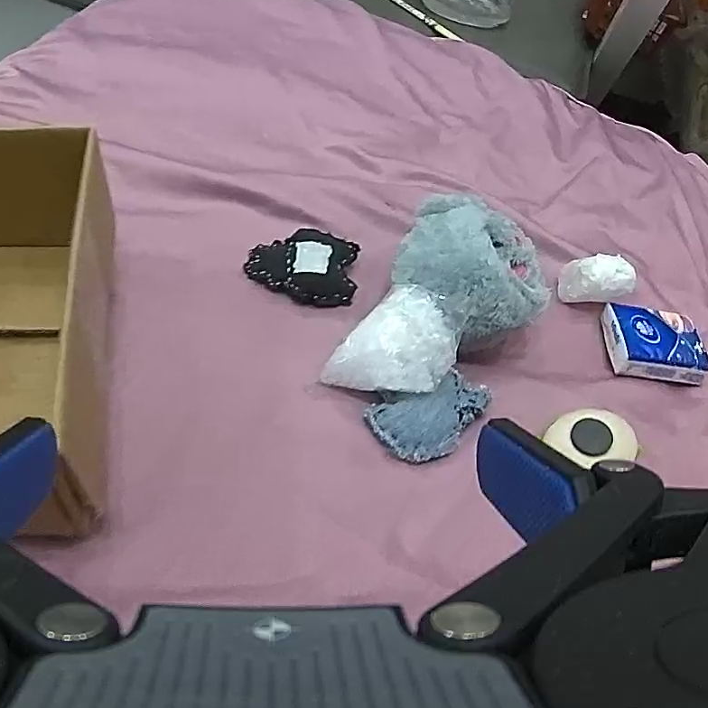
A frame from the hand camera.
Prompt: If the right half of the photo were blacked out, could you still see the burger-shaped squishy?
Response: No.

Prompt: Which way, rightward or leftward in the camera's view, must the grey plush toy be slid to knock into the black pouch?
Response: Leftward.

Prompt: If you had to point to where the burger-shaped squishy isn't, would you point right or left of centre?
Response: Left.

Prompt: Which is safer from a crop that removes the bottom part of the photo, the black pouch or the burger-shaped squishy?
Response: The black pouch.

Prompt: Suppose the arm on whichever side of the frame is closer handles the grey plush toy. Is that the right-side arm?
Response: Yes.

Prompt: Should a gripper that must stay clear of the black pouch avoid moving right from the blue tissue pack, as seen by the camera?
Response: No.

